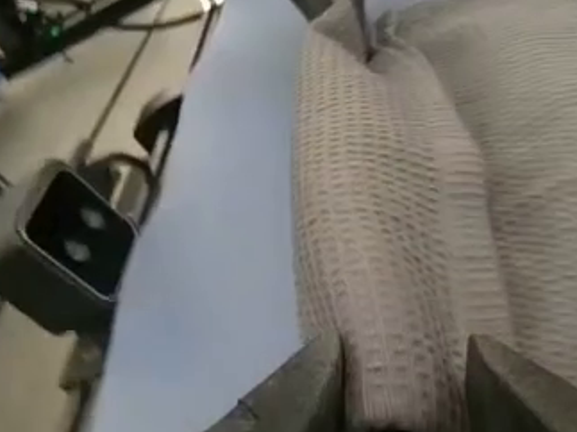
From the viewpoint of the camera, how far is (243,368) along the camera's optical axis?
168 millimetres

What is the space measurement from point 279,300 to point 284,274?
0.43 inches

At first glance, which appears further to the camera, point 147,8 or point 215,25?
point 147,8

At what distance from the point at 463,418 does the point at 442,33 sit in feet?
0.55

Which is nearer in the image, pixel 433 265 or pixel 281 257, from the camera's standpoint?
pixel 433 265

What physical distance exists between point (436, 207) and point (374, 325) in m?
0.04

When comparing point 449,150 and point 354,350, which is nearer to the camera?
point 354,350

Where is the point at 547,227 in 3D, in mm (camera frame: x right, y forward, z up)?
(62, 133, -3)

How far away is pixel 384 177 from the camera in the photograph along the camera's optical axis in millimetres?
129

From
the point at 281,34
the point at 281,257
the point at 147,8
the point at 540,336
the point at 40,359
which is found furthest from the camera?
the point at 40,359

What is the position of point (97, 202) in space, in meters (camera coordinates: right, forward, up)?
(-0.073, 0.235, 0.005)

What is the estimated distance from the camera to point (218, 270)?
21.0cm

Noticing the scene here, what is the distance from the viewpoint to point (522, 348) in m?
0.11

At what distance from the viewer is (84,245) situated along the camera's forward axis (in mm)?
219

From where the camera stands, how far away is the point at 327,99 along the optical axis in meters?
0.16

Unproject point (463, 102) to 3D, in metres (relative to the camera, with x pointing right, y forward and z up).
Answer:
(0.057, 0.184, 0.037)

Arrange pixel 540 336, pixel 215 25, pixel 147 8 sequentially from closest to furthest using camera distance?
1. pixel 540 336
2. pixel 215 25
3. pixel 147 8

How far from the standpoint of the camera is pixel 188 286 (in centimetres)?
21.2

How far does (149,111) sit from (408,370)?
0.980 feet

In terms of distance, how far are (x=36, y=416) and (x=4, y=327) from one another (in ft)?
1.93

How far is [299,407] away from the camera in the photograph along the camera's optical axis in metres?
0.07

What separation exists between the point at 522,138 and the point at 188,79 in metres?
0.25

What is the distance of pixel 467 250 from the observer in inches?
4.74
